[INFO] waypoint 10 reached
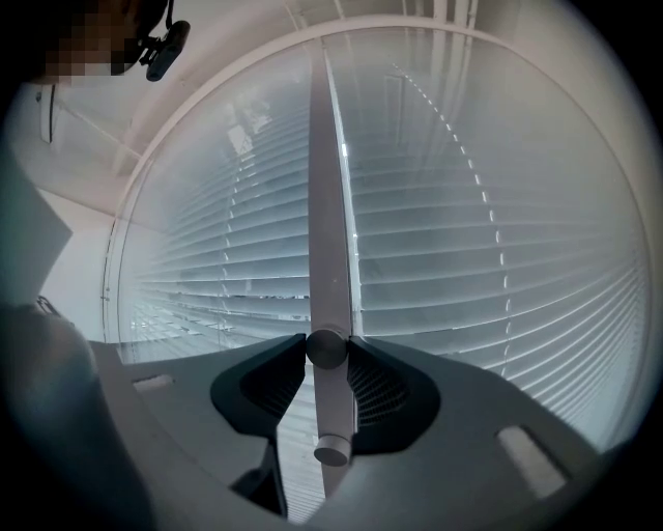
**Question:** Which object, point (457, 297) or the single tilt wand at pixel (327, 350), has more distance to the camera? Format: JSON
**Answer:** {"value": "point (457, 297)"}

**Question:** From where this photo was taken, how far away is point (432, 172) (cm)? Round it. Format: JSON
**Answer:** {"value_cm": 15}

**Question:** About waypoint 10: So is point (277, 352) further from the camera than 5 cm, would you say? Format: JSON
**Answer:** {"value": true}

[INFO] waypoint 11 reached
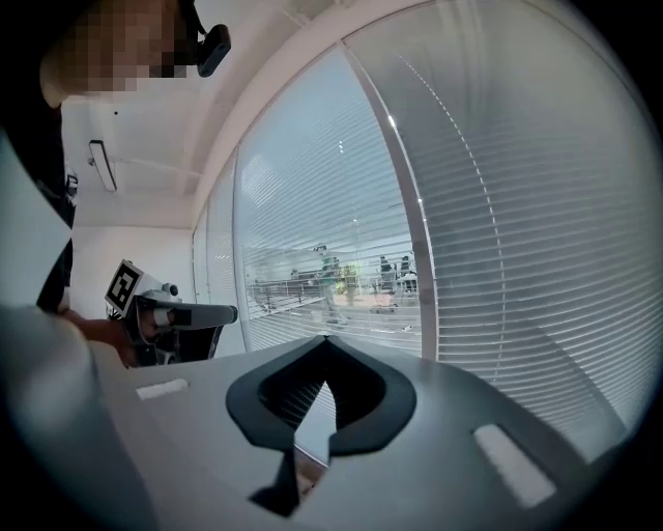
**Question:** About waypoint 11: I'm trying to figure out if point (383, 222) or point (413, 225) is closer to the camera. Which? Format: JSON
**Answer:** {"value": "point (413, 225)"}

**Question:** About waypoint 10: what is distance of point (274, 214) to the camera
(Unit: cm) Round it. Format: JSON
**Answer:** {"value_cm": 20}

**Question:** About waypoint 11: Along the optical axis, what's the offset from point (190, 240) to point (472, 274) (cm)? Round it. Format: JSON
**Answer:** {"value_cm": -246}

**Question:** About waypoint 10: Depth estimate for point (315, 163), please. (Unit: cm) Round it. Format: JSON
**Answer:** {"value_cm": 12}

